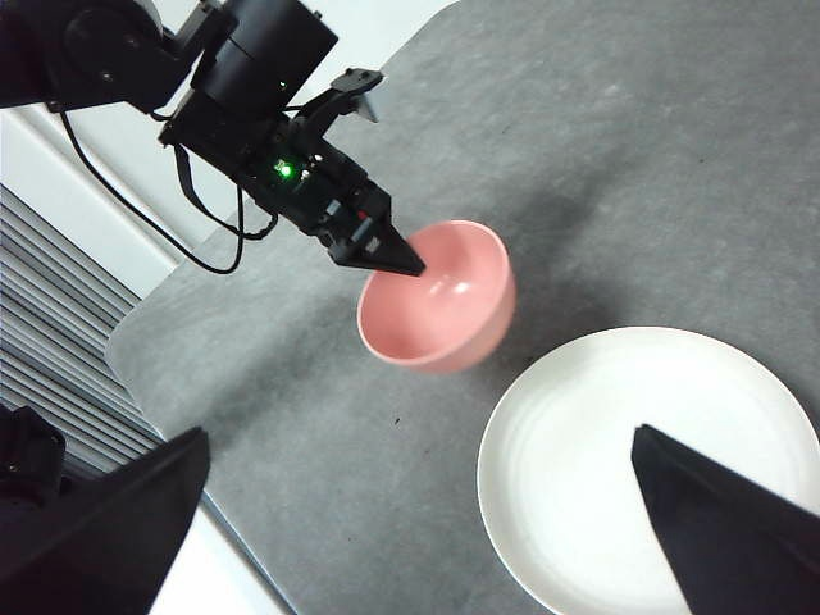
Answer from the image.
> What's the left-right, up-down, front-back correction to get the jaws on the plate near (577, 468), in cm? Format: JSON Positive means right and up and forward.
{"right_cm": 10.4, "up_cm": -16.9, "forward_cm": 21.7}
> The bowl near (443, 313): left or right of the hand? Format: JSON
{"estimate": "right"}
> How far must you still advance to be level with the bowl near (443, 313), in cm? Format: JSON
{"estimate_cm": 32.3}
